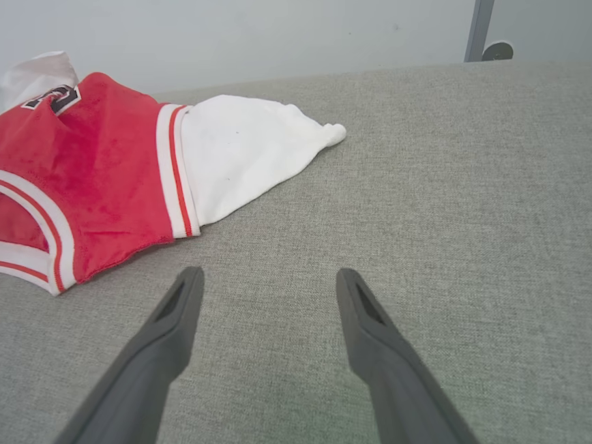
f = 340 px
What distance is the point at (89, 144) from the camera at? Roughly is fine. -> 23 cm
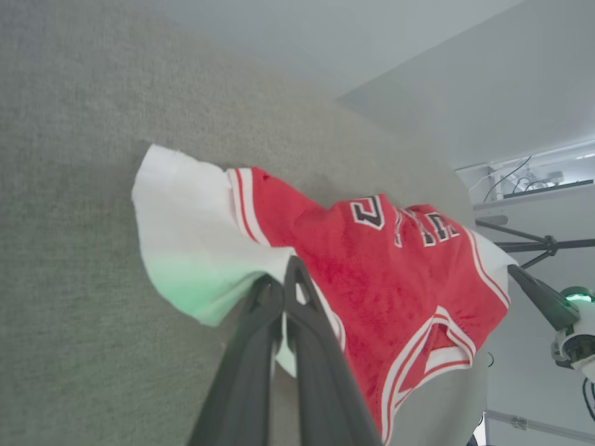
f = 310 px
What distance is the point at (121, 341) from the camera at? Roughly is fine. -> 14 cm
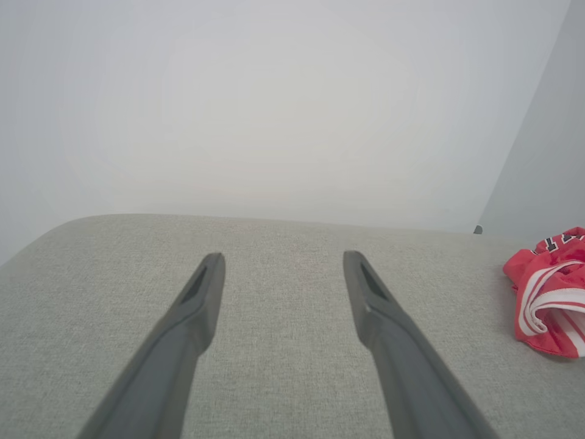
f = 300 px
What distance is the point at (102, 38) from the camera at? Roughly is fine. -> 49 cm
